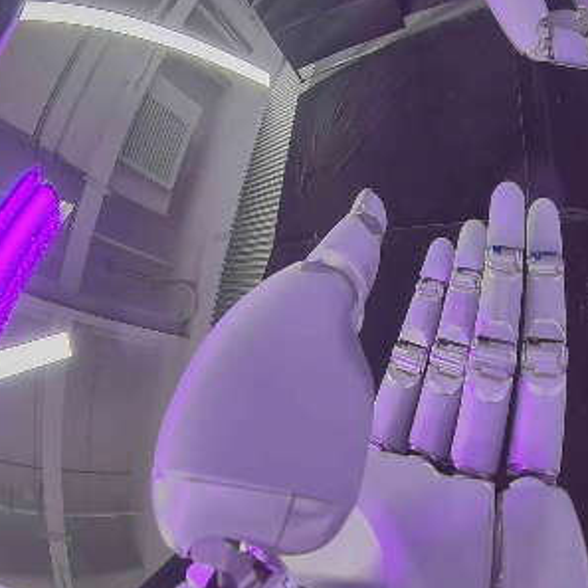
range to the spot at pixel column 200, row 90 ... 1.9 metres
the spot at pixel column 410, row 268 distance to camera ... 0.7 metres
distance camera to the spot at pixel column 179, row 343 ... 1.9 metres
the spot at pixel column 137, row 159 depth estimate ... 1.6 metres
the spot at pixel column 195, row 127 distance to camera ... 1.9 metres
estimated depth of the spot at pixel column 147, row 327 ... 1.8 metres
